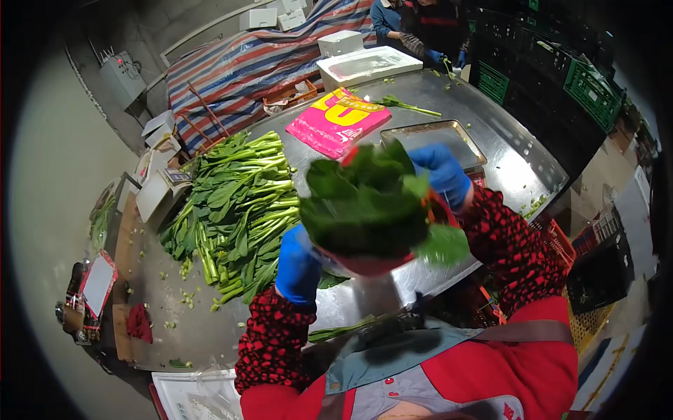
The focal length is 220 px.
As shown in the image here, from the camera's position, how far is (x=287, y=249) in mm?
250

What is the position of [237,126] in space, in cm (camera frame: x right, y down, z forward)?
(-112.2, -88.0, 211.7)

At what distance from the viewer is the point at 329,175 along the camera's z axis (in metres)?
0.147

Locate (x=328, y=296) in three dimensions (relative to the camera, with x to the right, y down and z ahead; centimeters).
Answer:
(-2.4, 25.0, 55.4)

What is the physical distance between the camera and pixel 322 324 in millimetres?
519

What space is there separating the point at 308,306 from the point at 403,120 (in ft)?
2.671

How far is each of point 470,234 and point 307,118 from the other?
0.896 m

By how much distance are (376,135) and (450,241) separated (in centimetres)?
74.3

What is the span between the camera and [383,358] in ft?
0.754

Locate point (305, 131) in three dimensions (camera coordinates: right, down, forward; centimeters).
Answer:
(-14.4, -32.5, 90.4)

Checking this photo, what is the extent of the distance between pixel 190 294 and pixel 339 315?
0.541 m

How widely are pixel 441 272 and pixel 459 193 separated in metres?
0.392

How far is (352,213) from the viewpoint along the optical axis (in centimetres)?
14.0

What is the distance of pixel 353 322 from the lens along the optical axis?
51.8 centimetres

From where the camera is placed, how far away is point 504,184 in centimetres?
60.3

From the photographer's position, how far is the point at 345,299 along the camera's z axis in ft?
1.784

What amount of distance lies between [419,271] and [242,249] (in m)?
0.509

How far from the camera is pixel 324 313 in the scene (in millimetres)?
531
